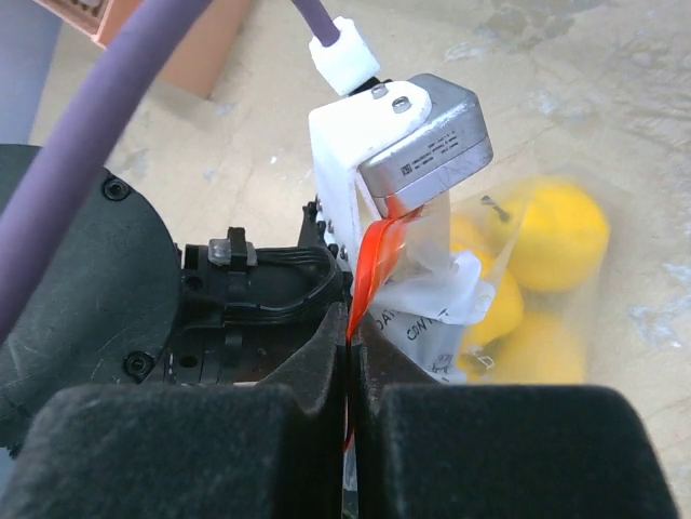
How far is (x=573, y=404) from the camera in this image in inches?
1.30

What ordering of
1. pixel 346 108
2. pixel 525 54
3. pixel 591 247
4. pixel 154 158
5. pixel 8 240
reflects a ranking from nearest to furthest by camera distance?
pixel 8 240
pixel 346 108
pixel 591 247
pixel 525 54
pixel 154 158

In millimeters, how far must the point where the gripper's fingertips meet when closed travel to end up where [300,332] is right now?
27

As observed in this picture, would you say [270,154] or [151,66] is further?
[270,154]

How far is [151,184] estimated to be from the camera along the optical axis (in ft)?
1.617

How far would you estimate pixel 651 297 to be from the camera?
285 mm

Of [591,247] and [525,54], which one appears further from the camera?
[525,54]

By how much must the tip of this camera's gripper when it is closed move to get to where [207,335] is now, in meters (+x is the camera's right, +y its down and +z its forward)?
(-0.053, 0.010, 0.007)

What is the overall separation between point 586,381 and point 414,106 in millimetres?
264

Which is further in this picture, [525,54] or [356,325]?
[525,54]

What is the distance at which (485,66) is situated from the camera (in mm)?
332

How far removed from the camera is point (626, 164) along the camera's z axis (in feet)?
0.956

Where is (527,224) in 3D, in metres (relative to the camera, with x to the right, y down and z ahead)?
(0.120, -0.028, 0.290)

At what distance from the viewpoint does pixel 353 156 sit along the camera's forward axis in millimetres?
131

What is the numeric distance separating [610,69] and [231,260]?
0.975ft

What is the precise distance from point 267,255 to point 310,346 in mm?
79

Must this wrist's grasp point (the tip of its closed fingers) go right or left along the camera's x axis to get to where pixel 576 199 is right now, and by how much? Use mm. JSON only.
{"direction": "right", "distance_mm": 154}

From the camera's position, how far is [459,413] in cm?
3.3

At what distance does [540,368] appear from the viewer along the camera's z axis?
310mm

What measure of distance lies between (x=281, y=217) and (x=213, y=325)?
0.268m

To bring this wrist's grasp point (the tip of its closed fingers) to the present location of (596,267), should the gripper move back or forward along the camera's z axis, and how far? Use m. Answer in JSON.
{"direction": "forward", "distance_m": 0.147}

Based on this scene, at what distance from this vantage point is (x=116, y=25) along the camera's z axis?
395mm

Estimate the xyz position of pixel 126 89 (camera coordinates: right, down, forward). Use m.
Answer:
(-0.041, -0.032, 0.077)

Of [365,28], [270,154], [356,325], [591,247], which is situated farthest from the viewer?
[270,154]

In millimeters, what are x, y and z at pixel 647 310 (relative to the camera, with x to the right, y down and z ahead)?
(202, 31, 287)

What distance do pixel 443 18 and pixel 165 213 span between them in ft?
1.151

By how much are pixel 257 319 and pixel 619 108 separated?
0.290 meters
